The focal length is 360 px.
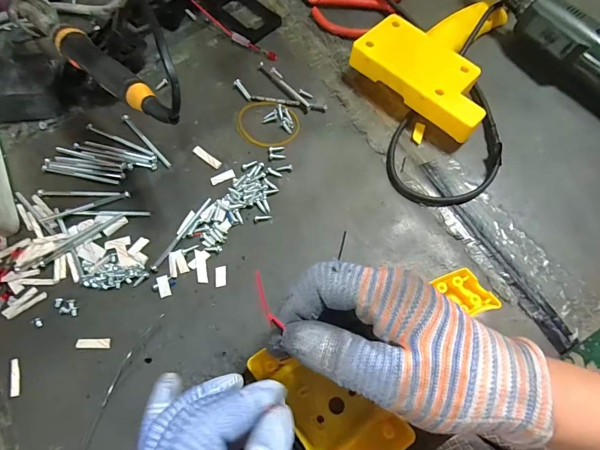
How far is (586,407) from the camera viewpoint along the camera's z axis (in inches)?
6.39

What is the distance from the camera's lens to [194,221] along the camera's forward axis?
0.982 feet

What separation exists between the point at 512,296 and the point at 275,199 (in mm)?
196

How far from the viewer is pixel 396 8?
0.36m

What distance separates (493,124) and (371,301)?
0.23 meters

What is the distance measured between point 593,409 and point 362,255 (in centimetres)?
15.7

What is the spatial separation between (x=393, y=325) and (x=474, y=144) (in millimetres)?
221

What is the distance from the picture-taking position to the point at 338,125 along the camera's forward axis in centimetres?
32.7

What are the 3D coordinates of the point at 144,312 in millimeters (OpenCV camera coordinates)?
(-119, 67, 278)

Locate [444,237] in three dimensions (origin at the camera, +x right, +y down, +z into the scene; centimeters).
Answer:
(11.5, 1.0, 28.6)

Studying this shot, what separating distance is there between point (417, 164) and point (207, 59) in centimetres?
23.2

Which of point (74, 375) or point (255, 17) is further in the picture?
point (255, 17)

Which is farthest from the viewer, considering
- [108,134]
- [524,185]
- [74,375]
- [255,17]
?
[255,17]

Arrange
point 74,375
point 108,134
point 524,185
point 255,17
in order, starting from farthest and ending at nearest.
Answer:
1. point 255,17
2. point 108,134
3. point 524,185
4. point 74,375

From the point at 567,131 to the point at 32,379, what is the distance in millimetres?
477

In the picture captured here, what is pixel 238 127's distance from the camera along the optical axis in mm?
335

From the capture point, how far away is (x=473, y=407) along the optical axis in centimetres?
15.4

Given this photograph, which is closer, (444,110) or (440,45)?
(444,110)

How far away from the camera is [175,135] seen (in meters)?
0.33

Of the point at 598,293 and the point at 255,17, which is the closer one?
the point at 598,293

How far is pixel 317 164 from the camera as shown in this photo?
0.31 m

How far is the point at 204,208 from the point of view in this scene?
0.30m

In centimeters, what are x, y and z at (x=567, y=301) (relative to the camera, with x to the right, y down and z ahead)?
(19.7, 5.6, 26.4)
